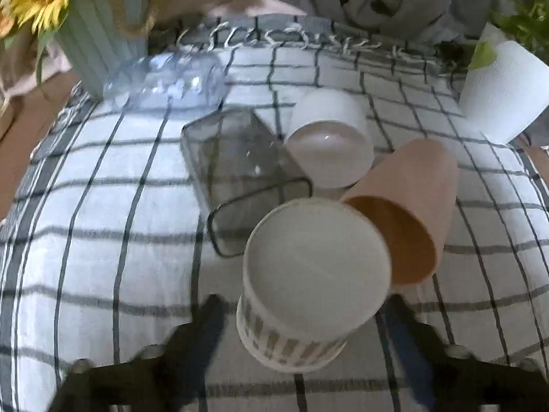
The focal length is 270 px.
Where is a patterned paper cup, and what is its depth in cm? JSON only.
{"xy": [315, 259], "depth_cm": 9.1}
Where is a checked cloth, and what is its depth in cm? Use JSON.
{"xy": [106, 258], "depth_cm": 16.5}
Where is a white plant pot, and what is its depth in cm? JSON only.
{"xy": [503, 97], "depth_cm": 26.2}
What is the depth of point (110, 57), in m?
0.21
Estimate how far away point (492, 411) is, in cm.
14.2
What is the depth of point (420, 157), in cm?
17.1
